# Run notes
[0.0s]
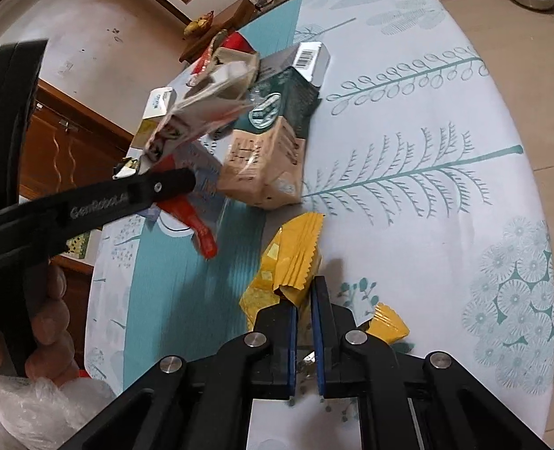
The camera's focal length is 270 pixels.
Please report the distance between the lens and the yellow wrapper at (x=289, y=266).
11.3 cm
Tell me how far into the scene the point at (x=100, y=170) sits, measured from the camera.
224.3 cm
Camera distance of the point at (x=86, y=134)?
206.3 cm
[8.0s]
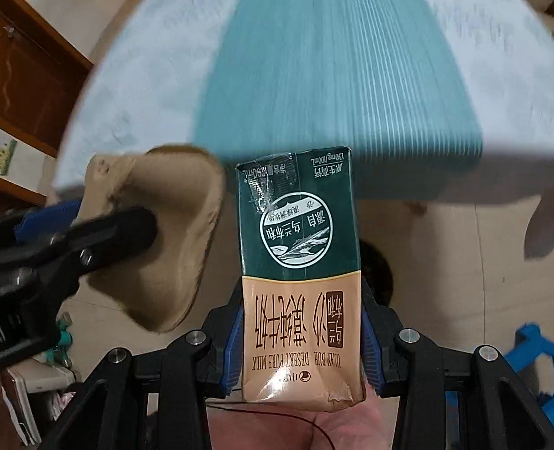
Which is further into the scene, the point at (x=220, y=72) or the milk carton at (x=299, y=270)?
the point at (x=220, y=72)
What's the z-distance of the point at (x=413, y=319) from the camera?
70.3 cm
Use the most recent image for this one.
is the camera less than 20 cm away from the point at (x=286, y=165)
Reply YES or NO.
YES
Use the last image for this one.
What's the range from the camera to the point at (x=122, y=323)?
97.1 cm
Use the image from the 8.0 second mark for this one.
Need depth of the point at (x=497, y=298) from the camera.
63.7 cm
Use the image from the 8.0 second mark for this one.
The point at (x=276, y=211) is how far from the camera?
9.4 cm
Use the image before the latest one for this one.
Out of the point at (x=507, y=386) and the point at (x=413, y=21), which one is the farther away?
the point at (x=413, y=21)
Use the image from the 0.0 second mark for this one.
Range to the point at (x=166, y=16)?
274.7 cm
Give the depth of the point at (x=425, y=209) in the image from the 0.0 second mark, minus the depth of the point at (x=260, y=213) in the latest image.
3.9 cm
